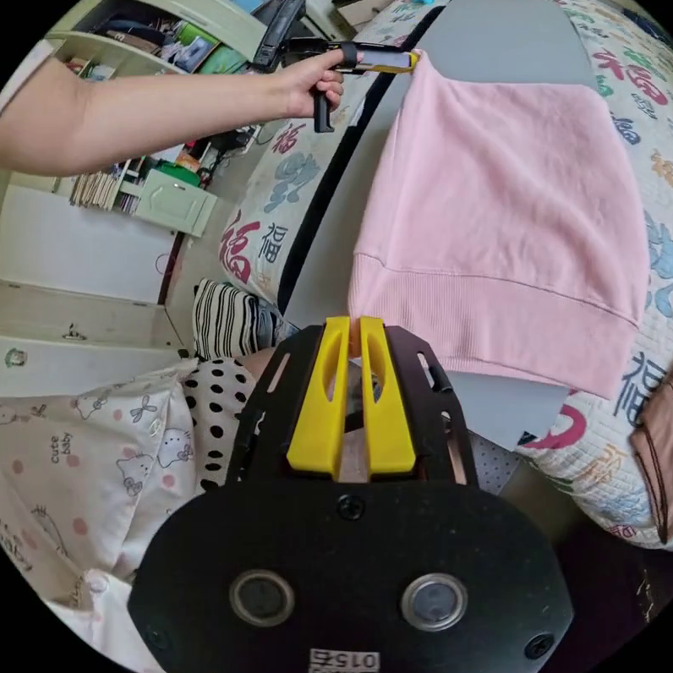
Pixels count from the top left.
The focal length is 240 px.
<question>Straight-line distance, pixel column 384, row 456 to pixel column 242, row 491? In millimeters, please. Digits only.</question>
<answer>39</answer>
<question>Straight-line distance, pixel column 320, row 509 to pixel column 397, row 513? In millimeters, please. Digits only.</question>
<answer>17</answer>
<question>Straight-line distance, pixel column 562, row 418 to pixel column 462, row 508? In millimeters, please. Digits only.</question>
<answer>380</answer>
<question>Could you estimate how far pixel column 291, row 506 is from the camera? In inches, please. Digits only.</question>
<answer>1.9</answer>
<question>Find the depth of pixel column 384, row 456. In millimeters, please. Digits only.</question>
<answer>62</answer>
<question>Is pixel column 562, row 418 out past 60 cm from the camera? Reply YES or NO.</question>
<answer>NO</answer>
